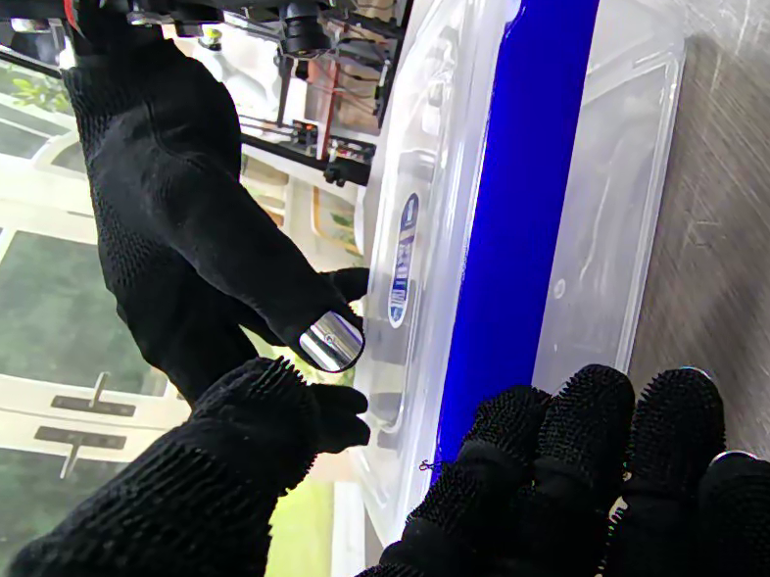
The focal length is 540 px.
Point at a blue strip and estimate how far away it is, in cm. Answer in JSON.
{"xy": [543, 54], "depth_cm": 13.3}
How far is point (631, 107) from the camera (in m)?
0.18
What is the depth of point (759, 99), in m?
0.14
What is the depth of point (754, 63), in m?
0.14
